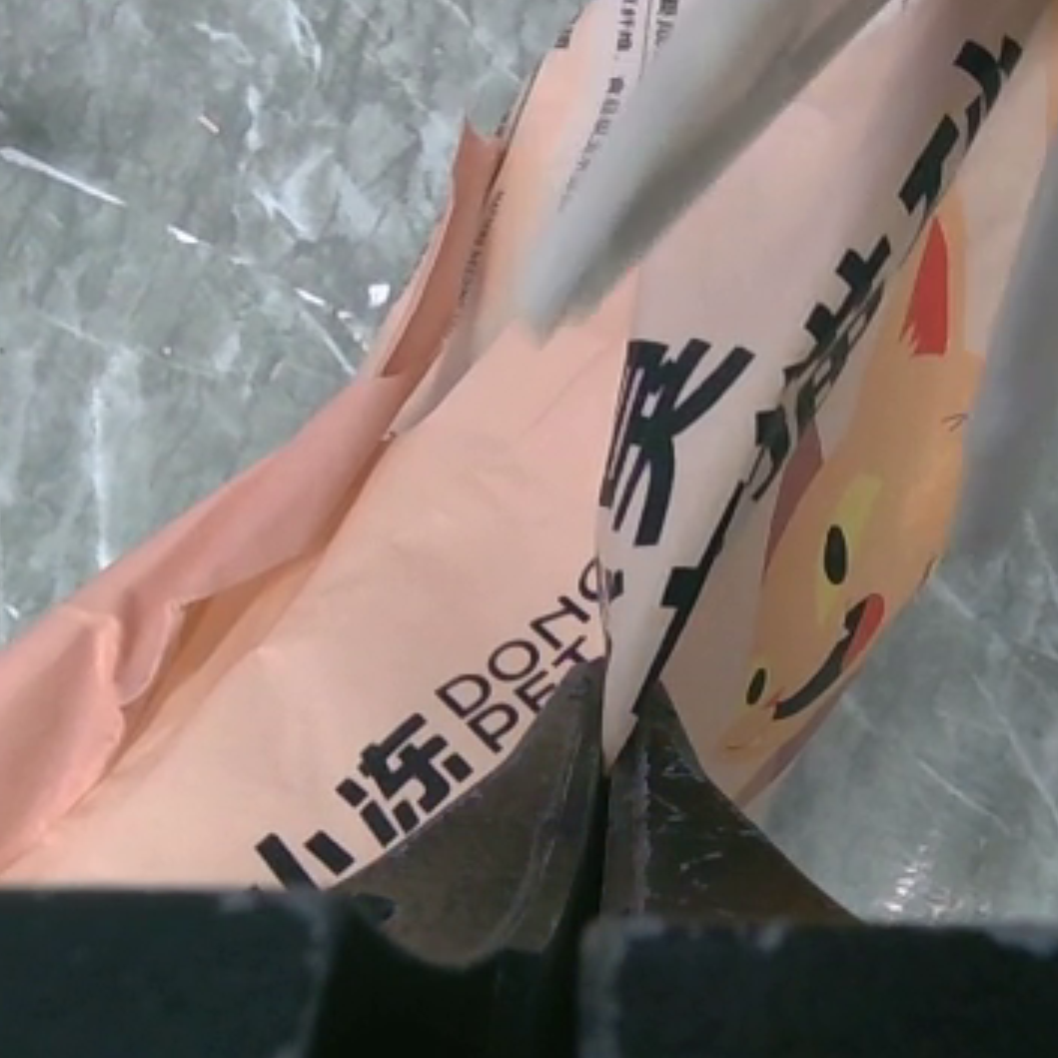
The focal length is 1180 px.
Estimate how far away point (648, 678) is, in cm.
12.2
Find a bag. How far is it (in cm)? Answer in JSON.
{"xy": [810, 163], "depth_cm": 12.1}
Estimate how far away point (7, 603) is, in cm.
30.4
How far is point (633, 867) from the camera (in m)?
0.085
